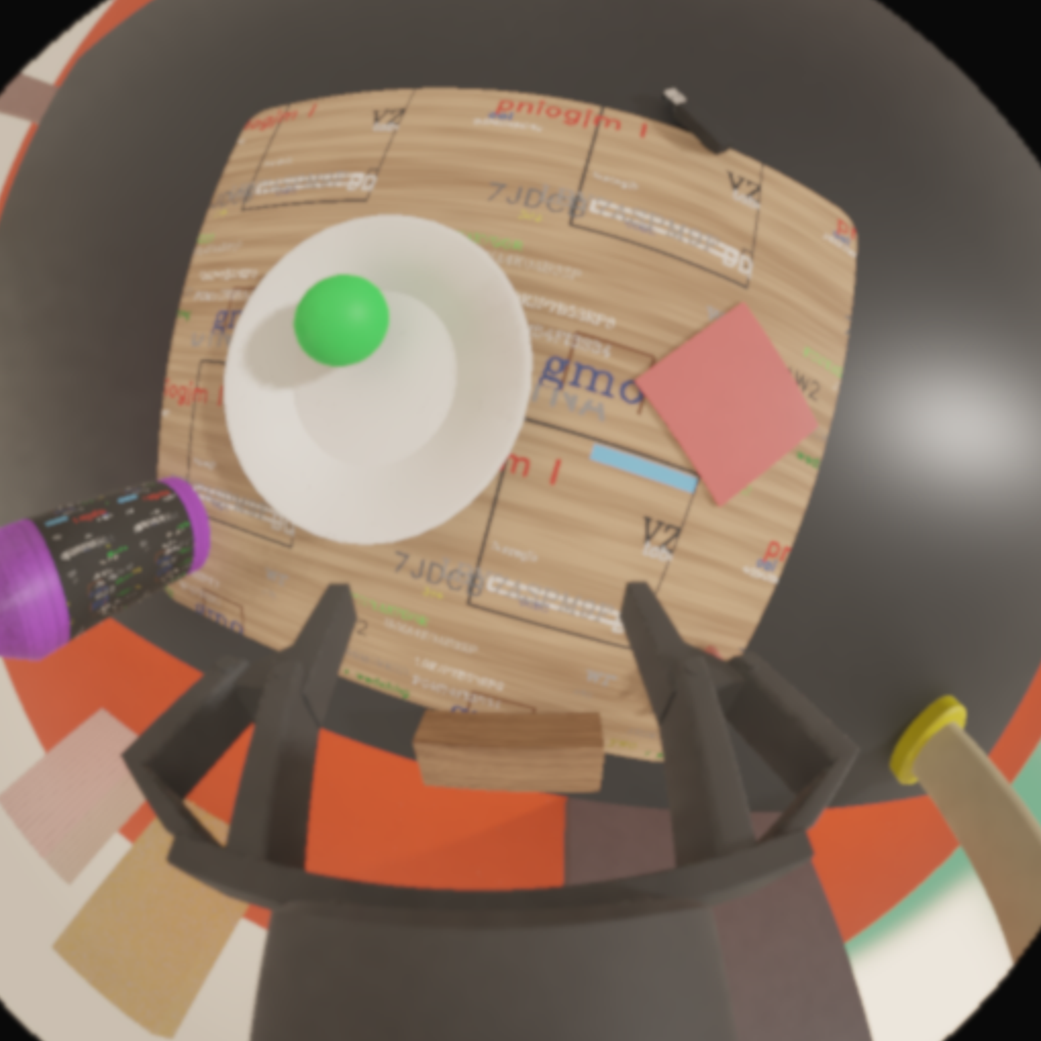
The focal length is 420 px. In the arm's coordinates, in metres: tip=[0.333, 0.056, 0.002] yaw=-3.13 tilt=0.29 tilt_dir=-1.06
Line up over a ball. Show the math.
Ball: at (341, 321)
Where the gripper would land: (514, 521)
Error right in the picture ≈ -0.064 m
Error up in the picture ≈ 0.089 m
Picture right, in the arm's axes = (cos(yaw), sin(yaw)) = (cos(-3.13), sin(-3.13)) = (-1.000, -0.012)
Picture up, in the arm's axes = (-sin(yaw), cos(yaw)) = (0.012, -1.000)
Move = error right × picture right + error up × picture up = -0.064 × (-1.000, -0.012) + 0.089 × (0.012, -1.000) = (0.065, -0.088) m
New position = tip + move = (0.333, 0.056) + (0.065, -0.088) = (0.398, -0.032) m
Distance to move = √(0.065² + (-0.088)²) = 0.109 m
Lined up to begin with (within 0.02 m)? 0.109 ≥ 0.02, so no
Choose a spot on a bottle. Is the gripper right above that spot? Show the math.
Bottle: at (68, 572)
Where the gripper would land: (514, 521)
Error right in the picture ≈ -0.194 m
Error up in the picture ≈ -0.001 m
Picture right, in the arm's axes = (cos(yaw), sin(yaw)) = (cos(-3.13), sin(-3.13)) = (-1.000, -0.012)
Picture up, in the arm's axes = (-sin(yaw), cos(yaw)) = (0.012, -1.000)
Move = error right × picture right + error up × picture up = -0.194 × (-1.000, -0.012) + (-0.001) × (0.012, -1.000) = (0.194, 0.003) m
New position = tip + move = (0.333, 0.056) + (0.194, 0.003) = (0.527, 0.059) m
Distance to move = √(0.194² + 0.003²) = 0.194 m
Lined up (within 0.02 m)? 0.194 ≥ 0.02, so no
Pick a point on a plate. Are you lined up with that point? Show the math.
Plate: at (392, 407)
Where the gripper would land: (514, 521)
Error right in the picture ≈ -0.058 m
Error up in the picture ≈ 0.055 m
Picture right, in the arm's axes = (cos(yaw), sin(yaw)) = (cos(-3.13), sin(-3.13)) = (-1.000, -0.012)
Picture up, in the arm's axes = (-sin(yaw), cos(yaw)) = (0.012, -1.000)
Move = error right × picture right + error up × picture up = -0.058 × (-1.000, -0.012) + 0.055 × (0.012, -1.000) = (0.059, -0.054) m
New position = tip + move = (0.333, 0.056) + (0.059, -0.054) = (0.392, 0.002) m
Distance to move = √(0.059² + (-0.054)²) = 0.080 m
Lined up (within 0.02 m)? 0.080 ≥ 0.02, so no
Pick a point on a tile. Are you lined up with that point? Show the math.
Tile: at (729, 403)
Where the gripper would land: (514, 521)
Error right in the picture ≈ 0.101 m
Error up in the picture ≈ 0.062 m
Picture right, in the arm's axes = (cos(yaw), sin(yaw)) = (cos(-3.13), sin(-3.13)) = (-1.000, -0.012)
Picture up, in the arm's axes = (-sin(yaw), cos(yaw)) = (0.012, -1.000)
Move = error right × picture right + error up × picture up = 0.101 × (-1.000, -0.012) + 0.062 × (0.012, -1.000) = (-0.100, -0.063) m
New position = tip + move = (0.333, 0.056) + (-0.100, -0.063) = (0.233, -0.007) m
Distance to move = √((-0.100)² + (-0.063)²) = 0.118 m
Lined up (within 0.02 m)? 0.118 ≥ 0.02, so no
